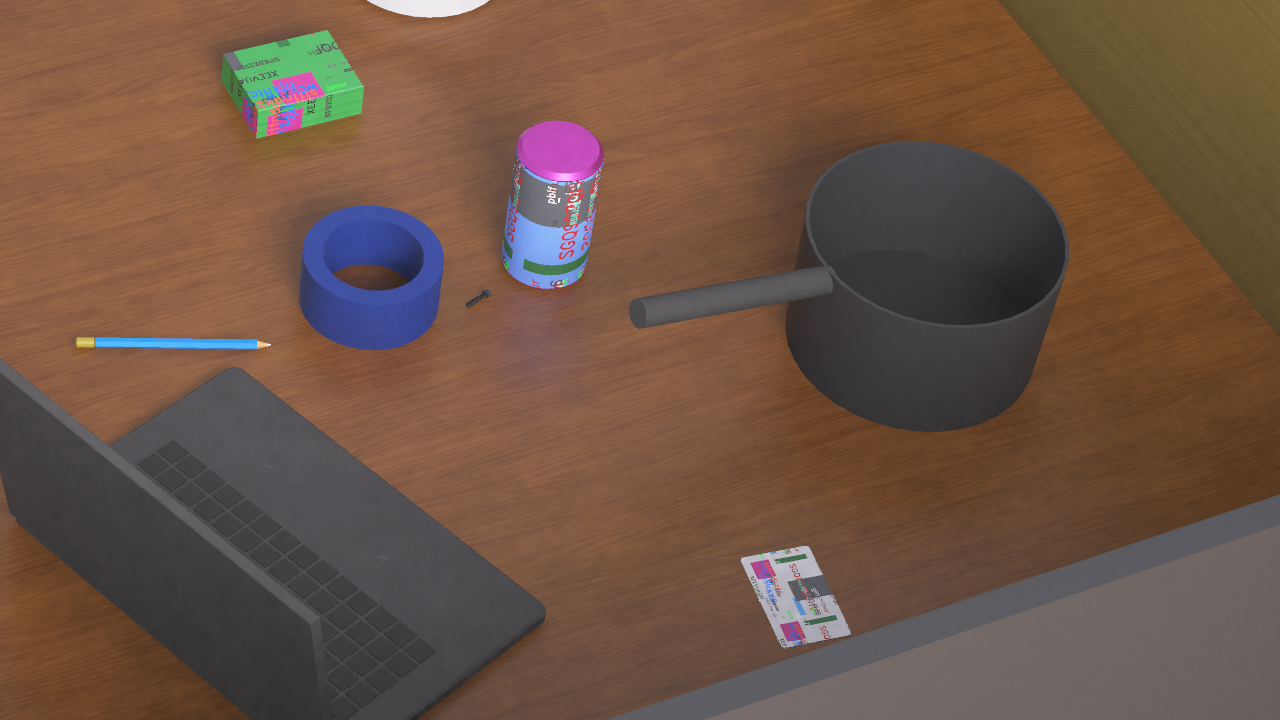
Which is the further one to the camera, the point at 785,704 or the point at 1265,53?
the point at 1265,53

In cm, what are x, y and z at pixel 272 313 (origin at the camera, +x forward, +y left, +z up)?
(269.1, 27.6, 3.5)

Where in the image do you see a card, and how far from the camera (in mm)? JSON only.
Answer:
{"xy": [795, 597], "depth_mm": 2560}

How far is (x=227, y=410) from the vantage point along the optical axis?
2.600 m

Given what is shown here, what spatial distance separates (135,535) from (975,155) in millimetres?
756

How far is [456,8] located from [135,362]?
1.563 feet

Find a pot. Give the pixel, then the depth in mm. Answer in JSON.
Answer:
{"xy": [915, 264], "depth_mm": 2812}

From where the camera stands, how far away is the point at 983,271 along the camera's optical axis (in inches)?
110.53

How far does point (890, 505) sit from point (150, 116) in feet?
2.198

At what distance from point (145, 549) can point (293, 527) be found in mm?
191

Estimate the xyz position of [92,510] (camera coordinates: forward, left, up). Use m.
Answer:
(2.384, 0.364, -0.100)

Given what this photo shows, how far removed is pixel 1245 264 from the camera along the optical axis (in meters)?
2.921

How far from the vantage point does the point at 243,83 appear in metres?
2.819

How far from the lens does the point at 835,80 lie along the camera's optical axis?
9.709 feet

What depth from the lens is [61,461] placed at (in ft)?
7.764

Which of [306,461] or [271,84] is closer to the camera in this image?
[306,461]

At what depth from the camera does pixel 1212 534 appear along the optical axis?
208.5 cm

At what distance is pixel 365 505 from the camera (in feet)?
8.379
